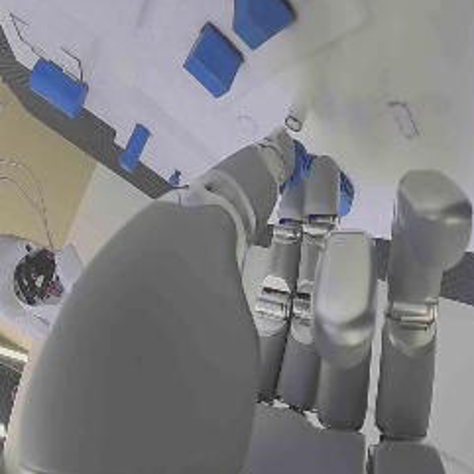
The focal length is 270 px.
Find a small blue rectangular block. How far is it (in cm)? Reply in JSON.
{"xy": [215, 59], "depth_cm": 10.8}
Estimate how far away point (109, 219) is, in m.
1.813
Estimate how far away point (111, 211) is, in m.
1.806
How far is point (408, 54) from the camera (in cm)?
7.6
